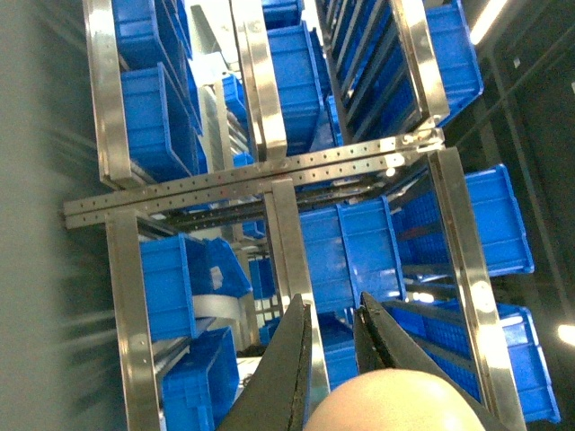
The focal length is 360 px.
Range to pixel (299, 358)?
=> Approximately 7.6cm
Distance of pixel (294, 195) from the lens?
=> Approximately 119.3cm
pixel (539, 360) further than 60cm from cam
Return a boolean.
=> True
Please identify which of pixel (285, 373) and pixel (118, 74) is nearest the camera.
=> Pixel (285, 373)
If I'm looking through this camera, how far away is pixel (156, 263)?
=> Approximately 122.2cm
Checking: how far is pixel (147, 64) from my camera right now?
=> Approximately 147.1cm
